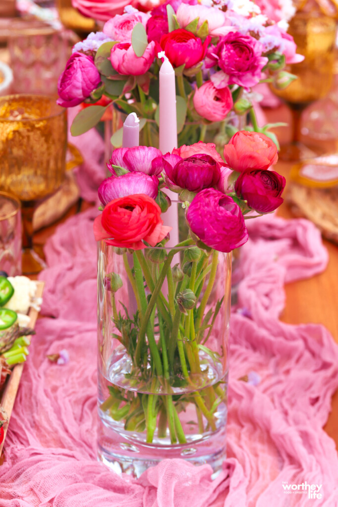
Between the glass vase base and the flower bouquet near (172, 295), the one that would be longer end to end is the flower bouquet.
